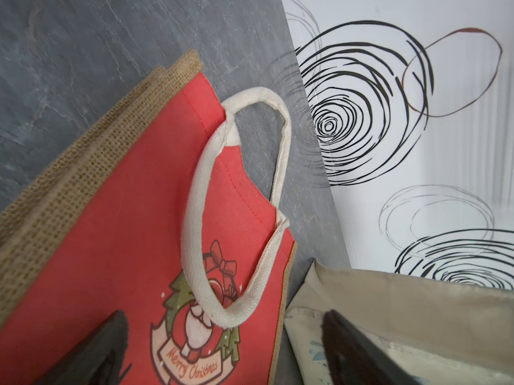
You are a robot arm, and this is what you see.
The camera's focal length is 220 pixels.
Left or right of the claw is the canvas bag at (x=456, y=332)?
right
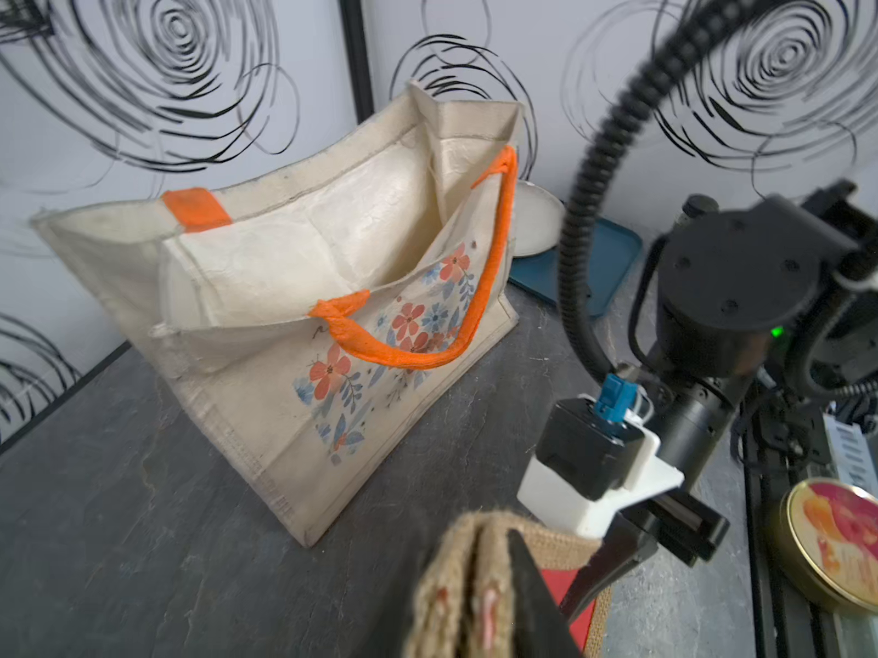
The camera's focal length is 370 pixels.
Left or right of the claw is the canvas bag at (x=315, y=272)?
left
